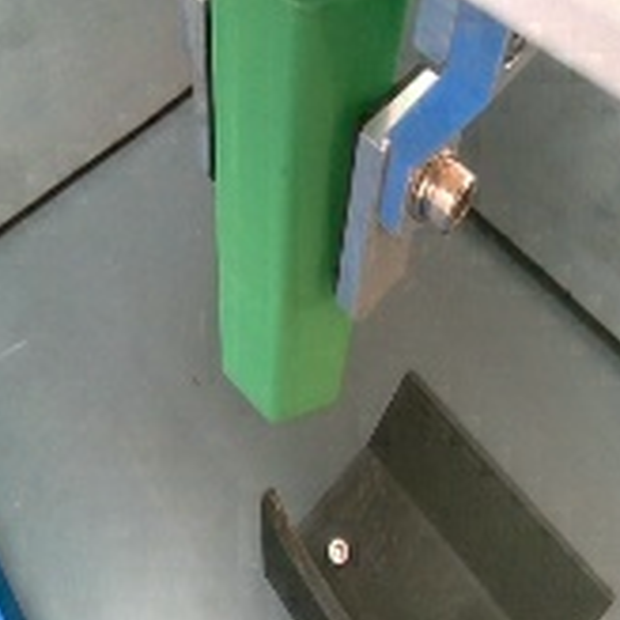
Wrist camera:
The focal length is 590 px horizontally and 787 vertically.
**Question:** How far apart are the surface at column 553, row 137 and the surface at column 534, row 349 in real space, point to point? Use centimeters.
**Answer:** 10.0 cm

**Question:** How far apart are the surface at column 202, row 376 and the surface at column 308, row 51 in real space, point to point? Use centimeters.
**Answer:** 25.5 cm

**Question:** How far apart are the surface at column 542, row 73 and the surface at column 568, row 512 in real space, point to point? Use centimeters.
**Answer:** 20.0 cm

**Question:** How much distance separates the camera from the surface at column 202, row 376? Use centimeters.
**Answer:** 35.2 cm

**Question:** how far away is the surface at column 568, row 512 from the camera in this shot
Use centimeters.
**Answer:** 32.7 cm

